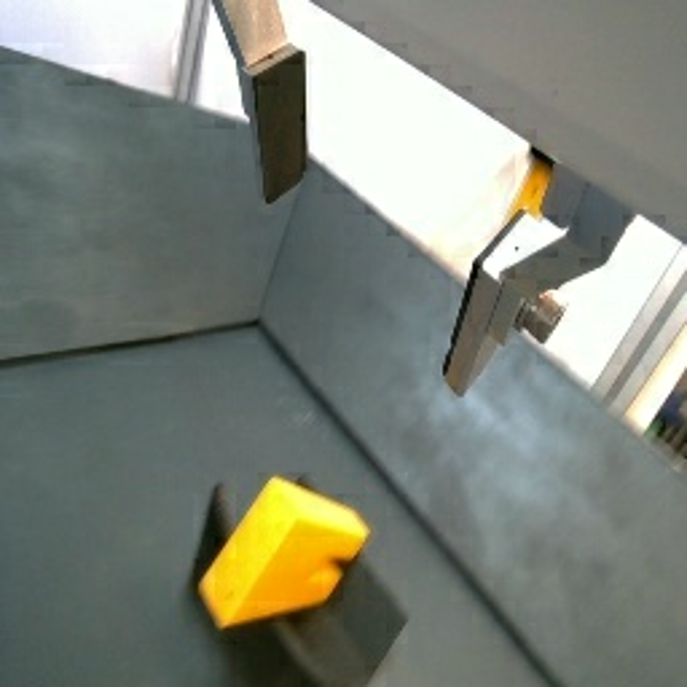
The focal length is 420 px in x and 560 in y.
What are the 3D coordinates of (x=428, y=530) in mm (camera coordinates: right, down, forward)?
(96, 143, 434)

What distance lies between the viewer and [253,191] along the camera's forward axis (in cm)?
56.1

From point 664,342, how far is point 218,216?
519 millimetres

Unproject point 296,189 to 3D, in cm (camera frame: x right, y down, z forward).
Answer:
(-5.8, -17.4, 62.1)

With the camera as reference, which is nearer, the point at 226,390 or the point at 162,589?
the point at 162,589

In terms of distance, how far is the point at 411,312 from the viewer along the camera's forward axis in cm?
52.0

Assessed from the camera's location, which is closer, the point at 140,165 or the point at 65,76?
the point at 65,76

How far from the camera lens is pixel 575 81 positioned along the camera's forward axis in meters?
0.064

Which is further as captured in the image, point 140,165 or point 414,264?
point 414,264

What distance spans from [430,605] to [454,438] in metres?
0.136

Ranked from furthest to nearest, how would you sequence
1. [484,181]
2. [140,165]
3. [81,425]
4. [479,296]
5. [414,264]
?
1. [484,181]
2. [414,264]
3. [140,165]
4. [81,425]
5. [479,296]

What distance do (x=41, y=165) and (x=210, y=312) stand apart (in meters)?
0.195

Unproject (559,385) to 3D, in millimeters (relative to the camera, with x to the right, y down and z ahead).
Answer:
(246, 32, 459)

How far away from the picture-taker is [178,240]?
0.475 metres

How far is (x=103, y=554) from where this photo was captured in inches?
11.29

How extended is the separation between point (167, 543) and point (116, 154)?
30.1 centimetres

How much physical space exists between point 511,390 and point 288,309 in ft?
0.924

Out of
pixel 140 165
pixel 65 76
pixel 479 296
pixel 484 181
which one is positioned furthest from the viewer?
pixel 484 181

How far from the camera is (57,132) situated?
38.9cm

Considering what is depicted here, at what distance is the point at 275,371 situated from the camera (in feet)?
1.679

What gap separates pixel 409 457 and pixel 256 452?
16.4 centimetres

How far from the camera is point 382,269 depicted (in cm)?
55.0

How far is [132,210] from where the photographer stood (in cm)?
43.7
